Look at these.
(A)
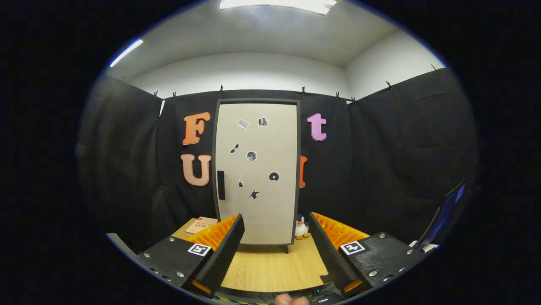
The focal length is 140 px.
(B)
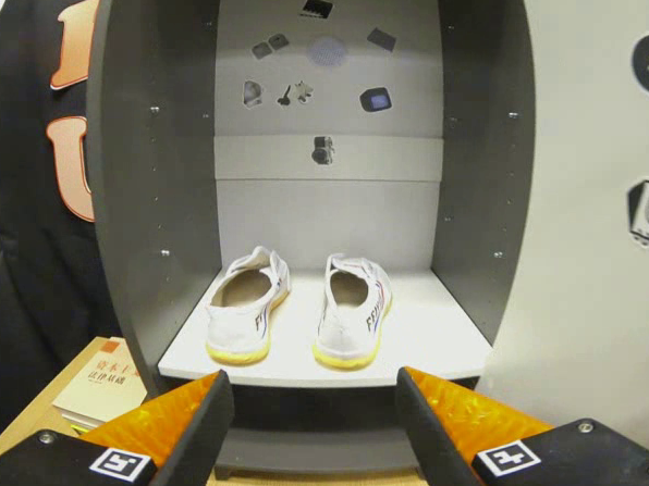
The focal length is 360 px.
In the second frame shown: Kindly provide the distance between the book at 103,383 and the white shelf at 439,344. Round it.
56 cm
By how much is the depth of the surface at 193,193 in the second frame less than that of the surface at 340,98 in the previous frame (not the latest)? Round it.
83 cm
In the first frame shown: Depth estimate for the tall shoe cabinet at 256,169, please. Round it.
57 cm
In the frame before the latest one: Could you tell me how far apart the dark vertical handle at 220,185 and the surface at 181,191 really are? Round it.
86 cm
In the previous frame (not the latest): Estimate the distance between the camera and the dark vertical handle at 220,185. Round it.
53 cm
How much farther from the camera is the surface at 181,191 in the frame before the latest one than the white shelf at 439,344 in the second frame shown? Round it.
70 cm
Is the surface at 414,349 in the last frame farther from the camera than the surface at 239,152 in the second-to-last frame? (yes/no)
no
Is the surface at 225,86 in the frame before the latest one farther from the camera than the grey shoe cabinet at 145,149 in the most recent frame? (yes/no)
yes
